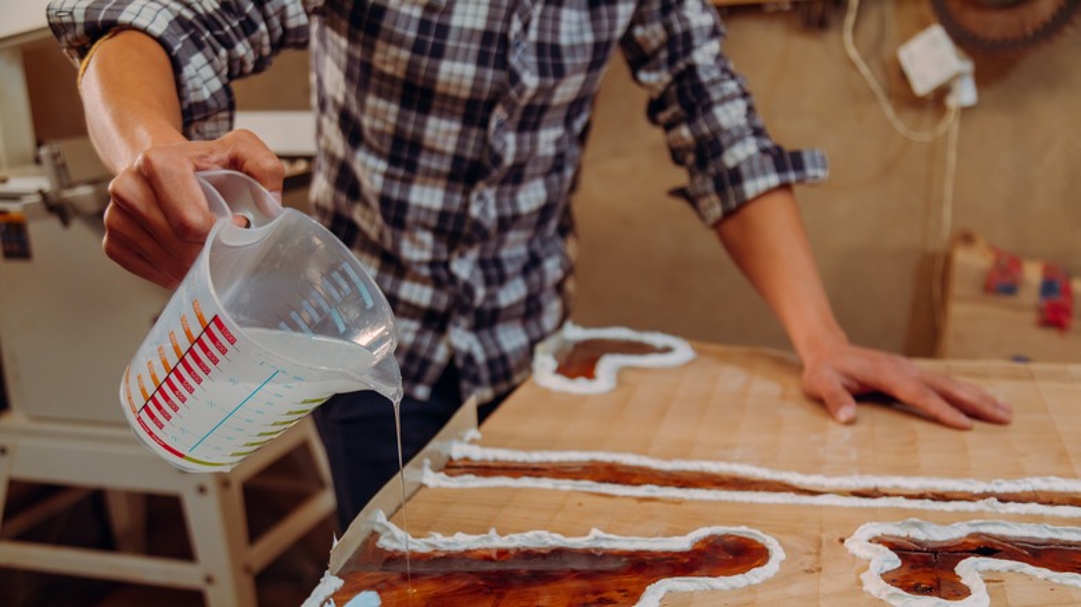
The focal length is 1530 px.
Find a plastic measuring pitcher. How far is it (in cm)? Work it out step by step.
Location: (257, 334)
Endpoints: (160, 453), (334, 237)
Size in the image = sqrt((334 - 160)^2 + (453 - 237)^2) = 277 px
Actual size: about 16.5 cm
Distance from the camera = focal length * actual size / size in the image = 1530 * 16.5 / 277 = 91.1 cm
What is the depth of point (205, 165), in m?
0.905
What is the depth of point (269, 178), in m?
0.925
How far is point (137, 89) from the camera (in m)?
1.021
